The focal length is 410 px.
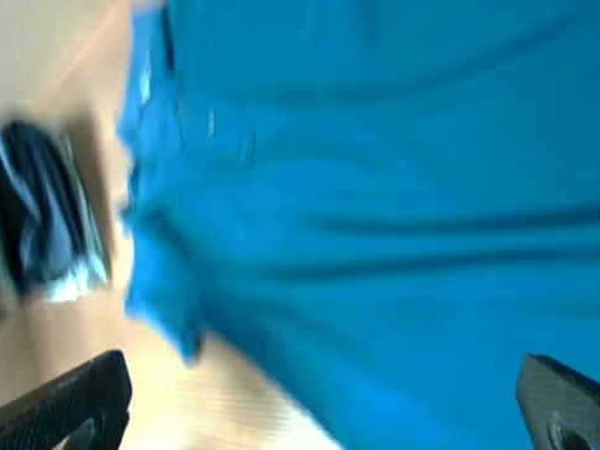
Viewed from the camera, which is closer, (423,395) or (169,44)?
(423,395)

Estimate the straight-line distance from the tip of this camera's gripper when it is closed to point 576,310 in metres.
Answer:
0.235

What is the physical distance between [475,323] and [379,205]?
119 millimetres

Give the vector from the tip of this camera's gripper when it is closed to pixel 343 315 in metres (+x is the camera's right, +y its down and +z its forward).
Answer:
(0.034, 0.050, 0.283)

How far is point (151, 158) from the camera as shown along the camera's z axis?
1.819 ft

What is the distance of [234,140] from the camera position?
447mm

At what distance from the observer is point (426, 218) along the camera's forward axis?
1.022 ft

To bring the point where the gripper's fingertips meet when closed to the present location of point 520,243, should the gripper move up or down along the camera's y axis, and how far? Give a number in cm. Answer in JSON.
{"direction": "up", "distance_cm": 2.2}

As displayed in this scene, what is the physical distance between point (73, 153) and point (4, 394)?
1.839 feet

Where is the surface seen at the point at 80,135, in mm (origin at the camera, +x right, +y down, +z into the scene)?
(-359, -147, 695)

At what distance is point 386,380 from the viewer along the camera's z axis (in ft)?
1.160

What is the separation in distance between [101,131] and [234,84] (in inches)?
12.46

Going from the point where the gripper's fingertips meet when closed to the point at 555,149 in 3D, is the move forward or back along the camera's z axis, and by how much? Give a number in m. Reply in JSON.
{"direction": "forward", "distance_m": 0.154}

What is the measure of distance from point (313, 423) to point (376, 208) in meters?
0.239

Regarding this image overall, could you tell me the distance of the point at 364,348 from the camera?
0.365 meters

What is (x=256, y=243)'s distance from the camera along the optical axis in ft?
1.450

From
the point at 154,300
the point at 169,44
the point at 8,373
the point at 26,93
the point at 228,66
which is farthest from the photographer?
the point at 8,373

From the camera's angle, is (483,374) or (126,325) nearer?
(483,374)

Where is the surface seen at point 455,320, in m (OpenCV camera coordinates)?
(0.121, 0.074, 0.305)

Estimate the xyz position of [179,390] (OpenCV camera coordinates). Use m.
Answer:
(-0.167, 0.232, 0.582)

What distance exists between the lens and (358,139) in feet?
1.134

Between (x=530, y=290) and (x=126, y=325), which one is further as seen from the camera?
(x=126, y=325)

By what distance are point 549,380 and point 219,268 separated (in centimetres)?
43.5

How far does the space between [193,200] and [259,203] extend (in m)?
0.116

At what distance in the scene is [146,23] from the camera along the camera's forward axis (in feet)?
1.721

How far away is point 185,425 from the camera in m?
0.581

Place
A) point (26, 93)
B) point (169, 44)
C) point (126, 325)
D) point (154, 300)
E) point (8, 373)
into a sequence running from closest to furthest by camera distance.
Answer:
point (169, 44) → point (154, 300) → point (126, 325) → point (26, 93) → point (8, 373)
